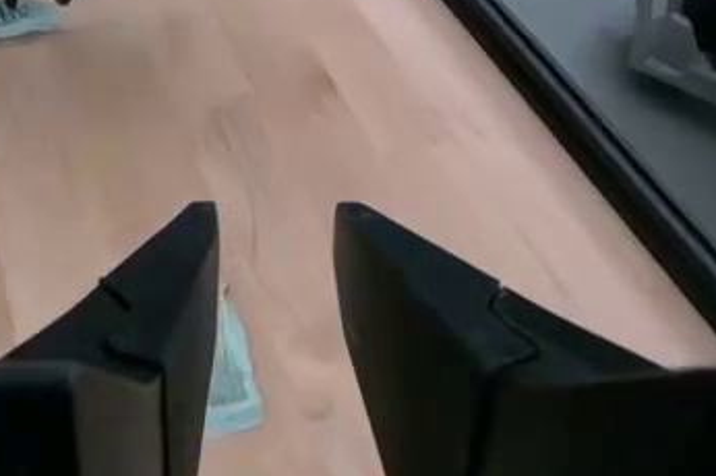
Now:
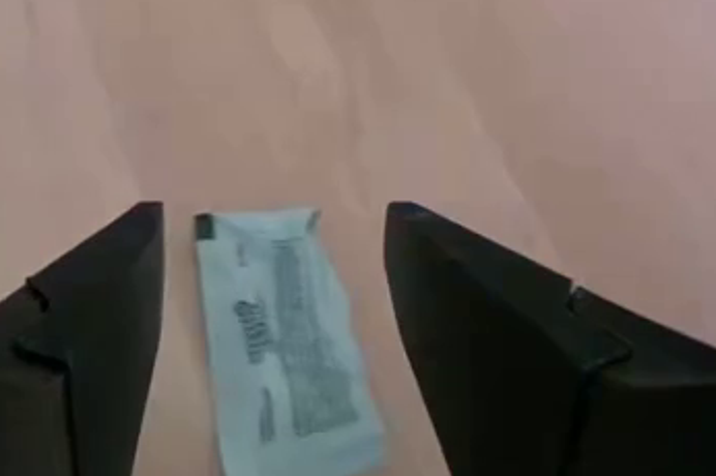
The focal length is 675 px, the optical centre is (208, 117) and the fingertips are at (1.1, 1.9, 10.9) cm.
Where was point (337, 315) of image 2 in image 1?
[237, 339]
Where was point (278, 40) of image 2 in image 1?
[212, 190]
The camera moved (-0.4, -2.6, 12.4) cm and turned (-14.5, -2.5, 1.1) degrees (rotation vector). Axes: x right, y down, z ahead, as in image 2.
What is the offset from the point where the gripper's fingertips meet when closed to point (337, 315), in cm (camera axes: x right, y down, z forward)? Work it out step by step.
Same point in image 1: (237, 339)
Lens distortion: small
With the camera's turn undone = (237, 339) rotated by (14.5, 2.5, -1.1) degrees = (267, 160)
Disparity in y = 160 − 315 = -155 px
Pixels from centre = 160 − 117 = 43 px
Depth = (focal length × move down − pixels from centre × move ahead) / disparity = (675 × (-2.6) − 43 × 12.4) / (-155) = (-1755 − 533.2) / (-155) = -2288.2 / (-155) = 14.8 cm
Right of the camera = (x − centre x) × depth / focal length = (337 − 208) × 14.8 / 675 = 2.8 cm
Down from the camera = (y − centre y) × depth / focal length = (315 − 117) × 14.8 / 675 = 4.3 cm
Offset = (right, down, depth) − fingertips = (2.8, 4.3, 14.8) − (1.1, 1.9, 10.9) = (1.7, 2.4, 3.9) cm
Is that point where the fingertips would close? no
